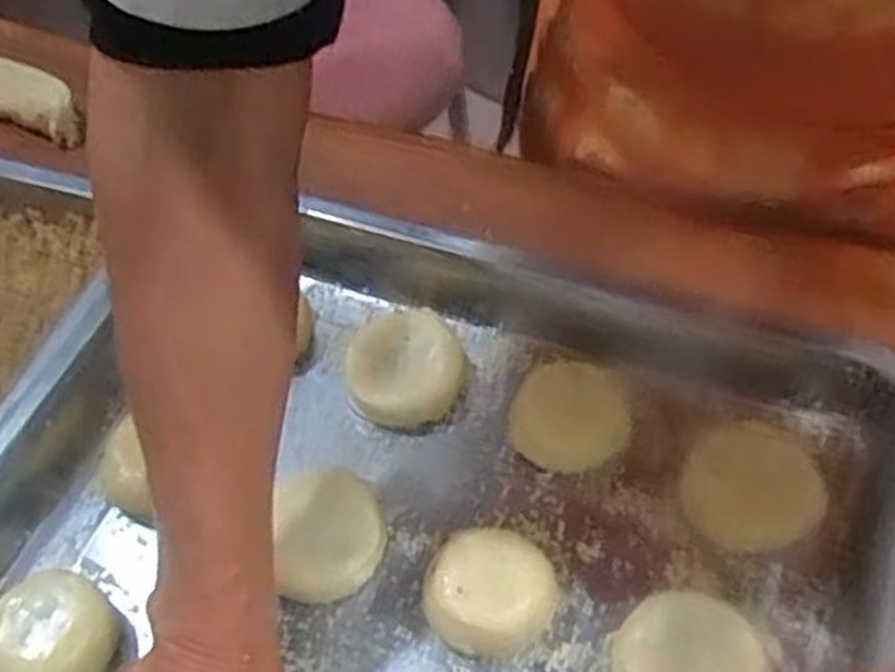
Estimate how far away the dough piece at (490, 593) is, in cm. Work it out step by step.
Edges: (421, 595), (561, 594)
Real span ≈ 6.1 cm
Span in pixels = √((561 - 421)² + (595 - 594)²) = 140 px
Focal length ≈ 940 px
Distance = focal length × real span / span in pixels = 940 × 6.1 / 140 = 41.0 cm
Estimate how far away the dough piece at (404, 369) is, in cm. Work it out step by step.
Edges: (404, 307), (405, 431)
Real span ≈ 6.2 cm
Span in pixels = √((405 - 404)² + (431 - 307)²) = 124 px
Distance = focal length × real span / span in pixels = 940 × 6.2 / 124 = 47.0 cm
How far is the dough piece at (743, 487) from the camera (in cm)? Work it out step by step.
Edges: (677, 486), (827, 486)
Real span ≈ 7.0 cm
Span in pixels = 827 - 677 = 150 px
Distance = focal length × real span / span in pixels = 940 × 7.0 / 150 = 43.9 cm
